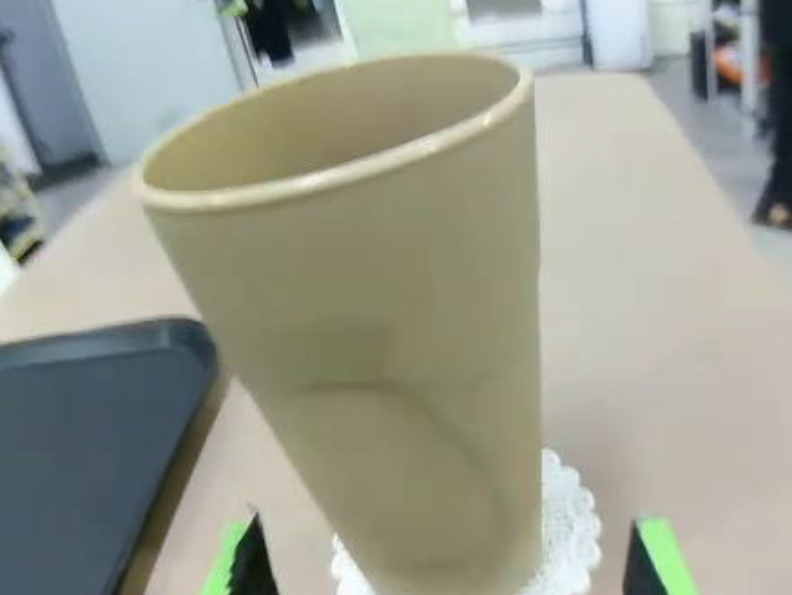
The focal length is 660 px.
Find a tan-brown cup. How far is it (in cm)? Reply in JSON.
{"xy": [343, 216], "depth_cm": 9.9}
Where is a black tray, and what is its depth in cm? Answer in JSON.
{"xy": [4, 507], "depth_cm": 27.3}
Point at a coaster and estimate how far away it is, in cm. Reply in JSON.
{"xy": [571, 526], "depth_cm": 22.1}
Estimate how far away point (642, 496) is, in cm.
22.7
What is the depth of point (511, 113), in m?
0.108
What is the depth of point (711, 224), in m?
0.367
